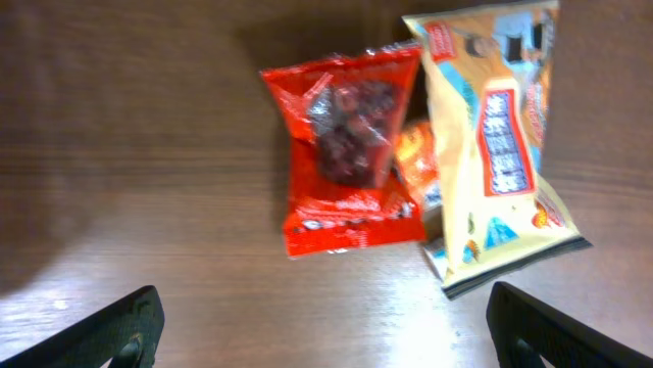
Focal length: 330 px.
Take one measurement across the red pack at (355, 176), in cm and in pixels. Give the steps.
Physical size ≈ 14.8 cm
Edges: (340, 56), (365, 246)
Size in pixels = √((365 - 340)² + (246 - 56)²) = 192 px
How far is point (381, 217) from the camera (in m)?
0.265
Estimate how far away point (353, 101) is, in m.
0.232
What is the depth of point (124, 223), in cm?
26.9
